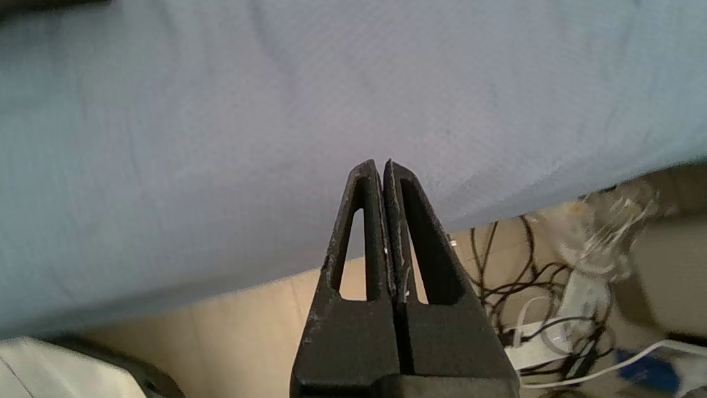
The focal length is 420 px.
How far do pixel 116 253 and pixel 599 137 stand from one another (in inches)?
18.55

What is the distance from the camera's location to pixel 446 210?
0.39m

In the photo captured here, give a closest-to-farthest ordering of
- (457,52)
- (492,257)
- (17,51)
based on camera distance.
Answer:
(17,51)
(457,52)
(492,257)

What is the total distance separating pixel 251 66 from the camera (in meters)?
0.32

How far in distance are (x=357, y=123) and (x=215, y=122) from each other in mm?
112

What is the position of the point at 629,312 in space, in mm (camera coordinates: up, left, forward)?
(-312, -758, 1155)

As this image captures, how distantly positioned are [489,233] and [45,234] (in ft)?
3.32

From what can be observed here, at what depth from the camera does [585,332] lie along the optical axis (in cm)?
111.8

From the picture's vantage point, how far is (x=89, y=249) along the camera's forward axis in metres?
0.28

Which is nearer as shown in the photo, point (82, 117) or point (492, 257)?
point (82, 117)

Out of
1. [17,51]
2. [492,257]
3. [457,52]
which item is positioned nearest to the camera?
[17,51]

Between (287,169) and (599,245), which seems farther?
(599,245)

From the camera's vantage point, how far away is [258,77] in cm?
32.0

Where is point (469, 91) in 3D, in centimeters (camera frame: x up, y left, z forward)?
(9.8, -10.6, 38.0)

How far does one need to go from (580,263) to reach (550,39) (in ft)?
2.84

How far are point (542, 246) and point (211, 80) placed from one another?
1.07 m

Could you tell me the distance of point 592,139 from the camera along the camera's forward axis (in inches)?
17.47

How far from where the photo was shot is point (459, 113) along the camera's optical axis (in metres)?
0.38

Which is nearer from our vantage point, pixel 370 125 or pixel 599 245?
pixel 370 125

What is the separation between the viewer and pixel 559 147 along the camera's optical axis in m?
0.43

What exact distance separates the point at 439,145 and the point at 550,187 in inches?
6.36

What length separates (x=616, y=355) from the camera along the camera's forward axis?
1128mm

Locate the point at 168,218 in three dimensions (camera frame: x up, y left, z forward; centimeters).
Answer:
(-1.4, 13.2, 29.3)
